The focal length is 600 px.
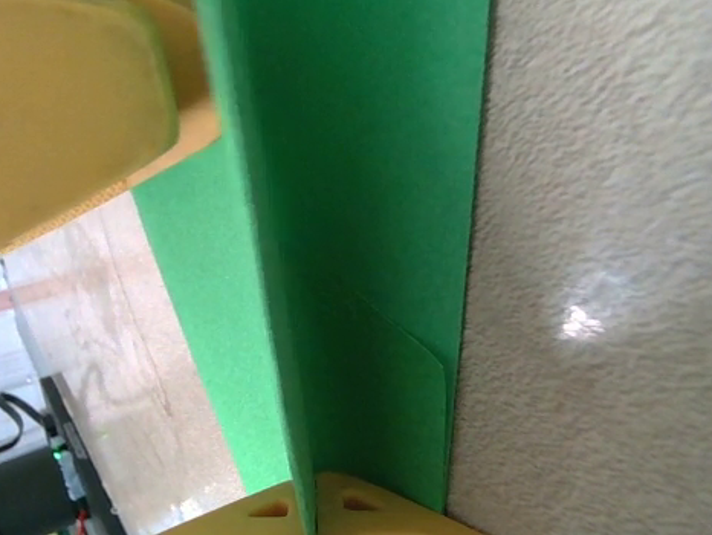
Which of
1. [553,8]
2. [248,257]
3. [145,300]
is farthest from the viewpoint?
[145,300]

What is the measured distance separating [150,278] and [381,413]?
10.3 centimetres

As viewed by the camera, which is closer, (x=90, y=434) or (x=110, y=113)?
(x=110, y=113)

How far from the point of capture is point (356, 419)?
82 mm

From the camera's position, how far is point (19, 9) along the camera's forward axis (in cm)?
5.5

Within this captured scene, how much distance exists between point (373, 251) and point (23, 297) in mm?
530

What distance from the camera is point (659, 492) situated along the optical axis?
0.051 meters

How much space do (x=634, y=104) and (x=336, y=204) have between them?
35 millimetres

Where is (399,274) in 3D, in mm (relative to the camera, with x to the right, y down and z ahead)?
(5, 1, 68)

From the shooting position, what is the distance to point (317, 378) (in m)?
0.085

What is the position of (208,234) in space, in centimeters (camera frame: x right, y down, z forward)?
(-2.9, -0.6, 11.5)

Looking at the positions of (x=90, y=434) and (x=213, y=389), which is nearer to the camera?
(x=213, y=389)

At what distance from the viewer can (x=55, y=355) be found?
420 mm

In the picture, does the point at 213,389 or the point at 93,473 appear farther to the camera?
the point at 93,473

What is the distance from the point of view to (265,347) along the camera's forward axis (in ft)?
0.354

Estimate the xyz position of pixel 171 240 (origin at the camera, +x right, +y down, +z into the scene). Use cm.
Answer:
(-4.2, -0.6, 13.4)

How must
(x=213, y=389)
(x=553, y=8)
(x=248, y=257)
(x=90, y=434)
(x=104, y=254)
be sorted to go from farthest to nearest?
1. (x=90, y=434)
2. (x=104, y=254)
3. (x=213, y=389)
4. (x=248, y=257)
5. (x=553, y=8)

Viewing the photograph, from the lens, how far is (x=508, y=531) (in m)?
0.068

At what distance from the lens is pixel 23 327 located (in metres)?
0.604

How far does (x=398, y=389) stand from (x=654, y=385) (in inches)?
1.24

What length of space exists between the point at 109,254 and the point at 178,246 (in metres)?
0.074

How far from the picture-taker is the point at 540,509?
6.3cm

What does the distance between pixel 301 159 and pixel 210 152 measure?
37 millimetres
